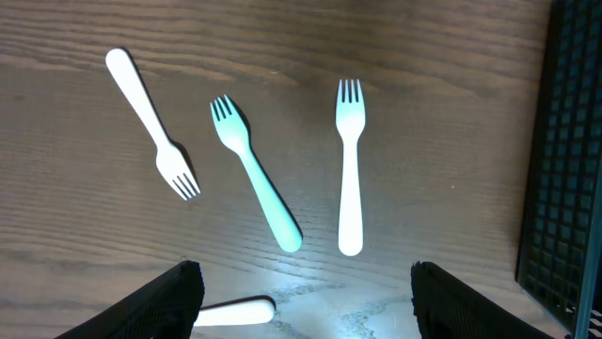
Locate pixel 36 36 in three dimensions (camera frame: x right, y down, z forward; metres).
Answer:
(-0.264, -0.132, 0.299)

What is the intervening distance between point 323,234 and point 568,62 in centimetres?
24.3

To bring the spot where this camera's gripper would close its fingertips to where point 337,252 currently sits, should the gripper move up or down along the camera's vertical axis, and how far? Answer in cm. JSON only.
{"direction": "down", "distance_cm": 4.3}

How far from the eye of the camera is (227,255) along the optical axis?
292 mm

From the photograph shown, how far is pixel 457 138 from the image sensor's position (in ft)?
0.904

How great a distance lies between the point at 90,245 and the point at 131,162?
0.306ft

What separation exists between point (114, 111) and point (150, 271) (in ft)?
0.525

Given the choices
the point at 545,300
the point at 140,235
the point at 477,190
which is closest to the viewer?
the point at 545,300

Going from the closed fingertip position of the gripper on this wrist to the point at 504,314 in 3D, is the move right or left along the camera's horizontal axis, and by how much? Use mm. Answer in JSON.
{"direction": "right", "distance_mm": 41}

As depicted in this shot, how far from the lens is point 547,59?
0.863 feet

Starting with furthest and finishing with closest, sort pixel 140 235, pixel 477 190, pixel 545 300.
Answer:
pixel 140 235 → pixel 477 190 → pixel 545 300

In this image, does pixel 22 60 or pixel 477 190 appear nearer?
pixel 477 190

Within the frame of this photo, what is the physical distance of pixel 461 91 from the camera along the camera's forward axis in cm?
27.4

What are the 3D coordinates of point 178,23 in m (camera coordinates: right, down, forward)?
(-0.120, -0.140, 0.289)

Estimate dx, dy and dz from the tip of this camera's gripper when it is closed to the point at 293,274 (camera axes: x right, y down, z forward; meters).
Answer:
(-0.009, 0.065, 0.193)

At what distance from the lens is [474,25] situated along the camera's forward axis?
27.2 cm

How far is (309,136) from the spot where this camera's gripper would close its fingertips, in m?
0.200

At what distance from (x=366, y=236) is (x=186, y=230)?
0.561 feet

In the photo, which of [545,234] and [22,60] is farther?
[22,60]

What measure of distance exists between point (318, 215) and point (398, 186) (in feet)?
0.255

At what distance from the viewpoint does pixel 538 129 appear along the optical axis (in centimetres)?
26.5

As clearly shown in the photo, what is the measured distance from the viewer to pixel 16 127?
302 mm

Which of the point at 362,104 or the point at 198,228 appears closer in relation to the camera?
the point at 362,104

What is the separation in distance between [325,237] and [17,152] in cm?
31.9

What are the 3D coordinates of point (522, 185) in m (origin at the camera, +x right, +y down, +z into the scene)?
(0.197, 0.014, 0.273)

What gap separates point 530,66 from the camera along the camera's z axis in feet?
0.885

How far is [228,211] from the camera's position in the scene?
11.44 inches
